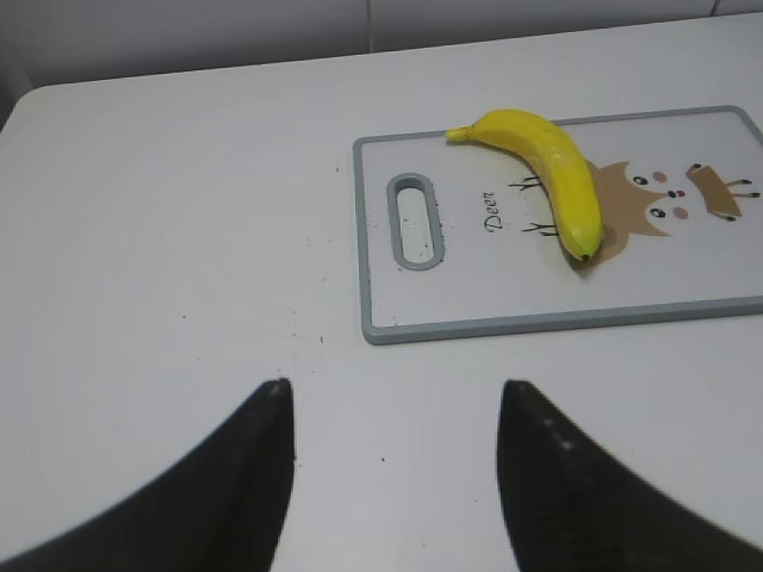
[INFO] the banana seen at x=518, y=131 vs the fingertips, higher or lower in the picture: Higher
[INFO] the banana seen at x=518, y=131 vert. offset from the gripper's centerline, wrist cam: Up: 0.7 centimeters
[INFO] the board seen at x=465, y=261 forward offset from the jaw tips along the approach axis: 31.9 centimeters
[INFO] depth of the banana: 49.9 centimeters
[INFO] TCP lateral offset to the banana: Right: 10.8 centimeters
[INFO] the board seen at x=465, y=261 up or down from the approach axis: Down
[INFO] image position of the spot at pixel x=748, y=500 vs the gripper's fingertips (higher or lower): Lower
